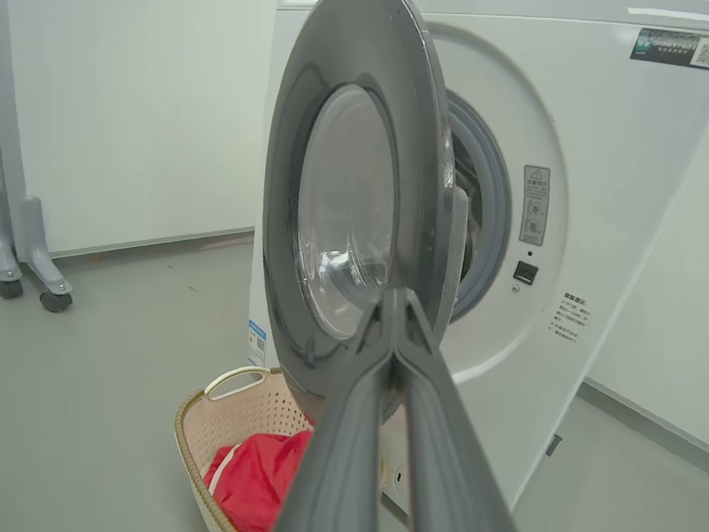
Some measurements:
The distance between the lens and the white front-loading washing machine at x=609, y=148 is 260 millimetres.
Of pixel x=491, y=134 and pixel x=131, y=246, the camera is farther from pixel x=131, y=246.
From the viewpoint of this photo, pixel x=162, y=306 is 933 millimetres away.
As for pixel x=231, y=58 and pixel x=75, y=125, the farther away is pixel x=231, y=58.
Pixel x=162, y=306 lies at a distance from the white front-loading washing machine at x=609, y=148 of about 968 millimetres.
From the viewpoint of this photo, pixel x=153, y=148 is 1035 millimetres away.
